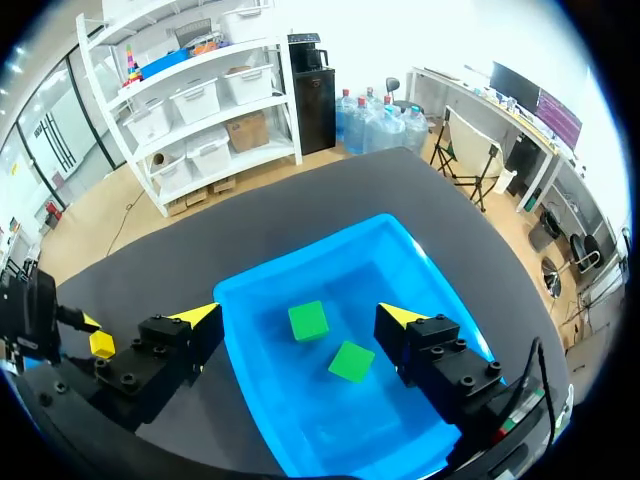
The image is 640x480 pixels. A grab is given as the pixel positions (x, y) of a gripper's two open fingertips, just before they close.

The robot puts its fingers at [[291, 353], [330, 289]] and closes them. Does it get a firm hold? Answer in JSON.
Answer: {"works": false, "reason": "misses"}

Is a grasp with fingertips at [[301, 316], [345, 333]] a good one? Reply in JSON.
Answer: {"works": false, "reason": "finger_hits_object"}

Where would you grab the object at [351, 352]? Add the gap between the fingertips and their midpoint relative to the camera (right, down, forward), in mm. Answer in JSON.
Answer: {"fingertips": [[324, 350], [373, 373]], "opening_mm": 52, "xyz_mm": [38, 117, 162]}

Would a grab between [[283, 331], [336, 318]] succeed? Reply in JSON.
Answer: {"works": true}

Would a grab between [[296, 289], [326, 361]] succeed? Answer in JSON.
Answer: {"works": false, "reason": "blocked"}

